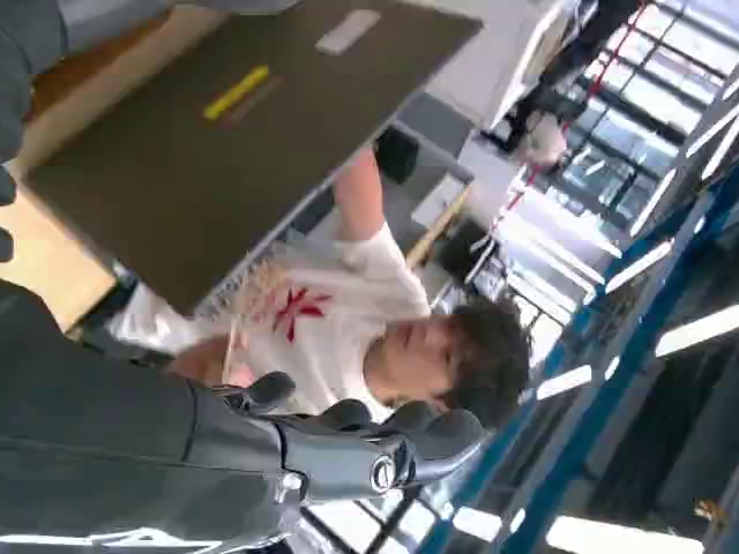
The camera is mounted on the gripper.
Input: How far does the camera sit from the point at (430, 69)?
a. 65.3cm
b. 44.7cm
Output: b
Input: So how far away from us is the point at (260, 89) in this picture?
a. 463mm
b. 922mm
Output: a
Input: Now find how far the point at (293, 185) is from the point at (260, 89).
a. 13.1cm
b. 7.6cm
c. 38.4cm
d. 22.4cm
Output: a
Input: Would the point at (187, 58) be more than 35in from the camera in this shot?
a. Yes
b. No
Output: b
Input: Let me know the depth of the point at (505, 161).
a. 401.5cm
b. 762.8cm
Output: a
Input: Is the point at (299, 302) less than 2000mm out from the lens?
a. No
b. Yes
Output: b
